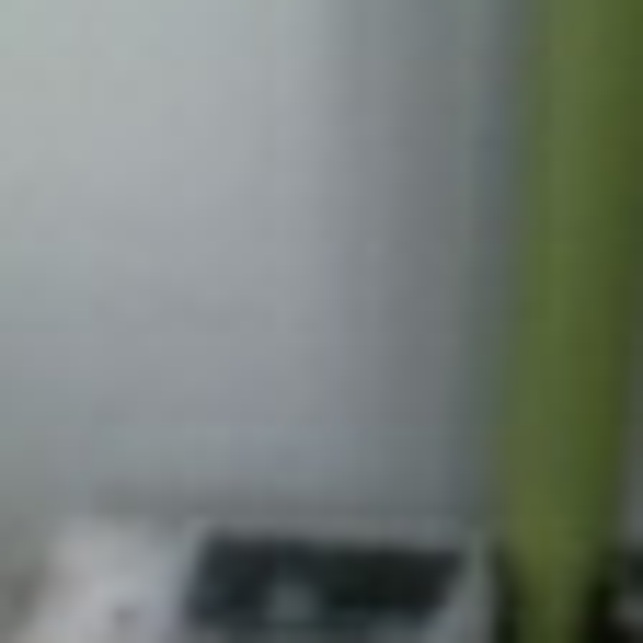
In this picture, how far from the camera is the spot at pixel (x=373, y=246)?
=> about 8.6 centimeters
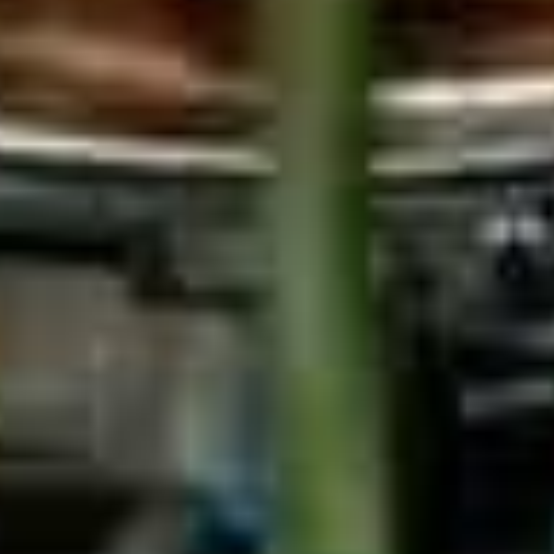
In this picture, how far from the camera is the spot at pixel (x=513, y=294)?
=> about 197.3 centimeters
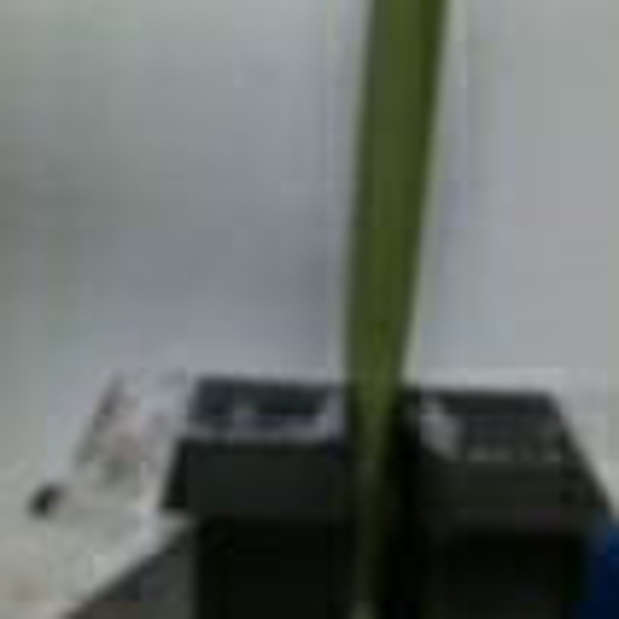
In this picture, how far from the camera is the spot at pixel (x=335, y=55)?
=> about 15.8 centimeters
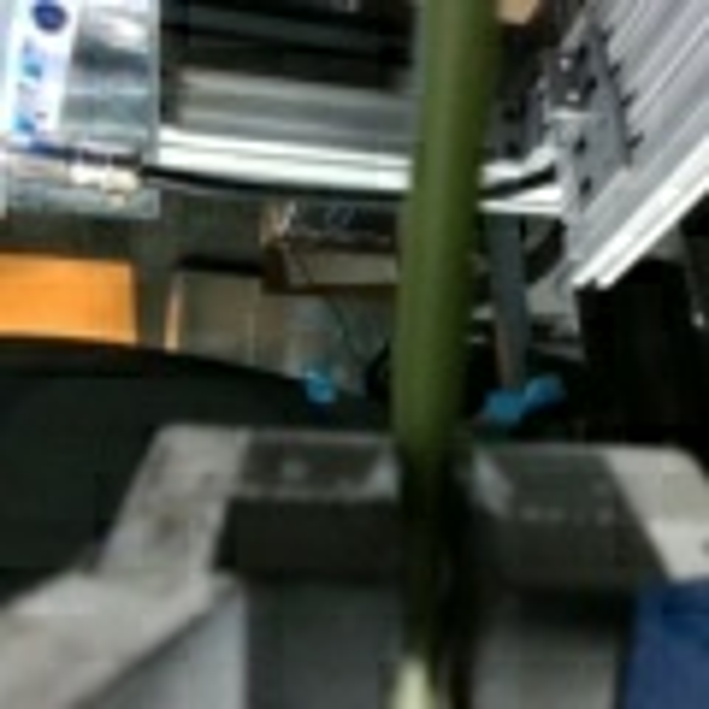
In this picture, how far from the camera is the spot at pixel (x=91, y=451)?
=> about 96.2 centimeters
